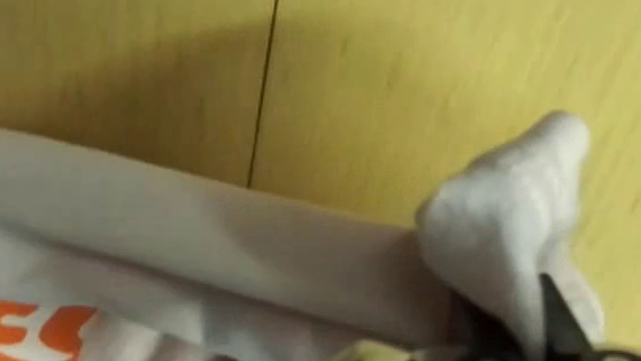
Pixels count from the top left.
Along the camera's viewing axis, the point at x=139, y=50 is 23.6cm out.
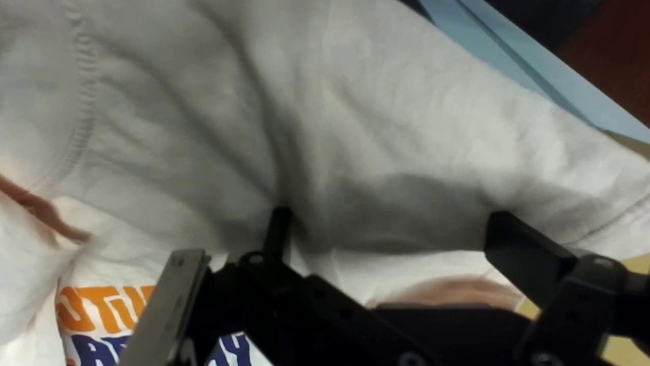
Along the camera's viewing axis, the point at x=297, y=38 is 12.1cm out.
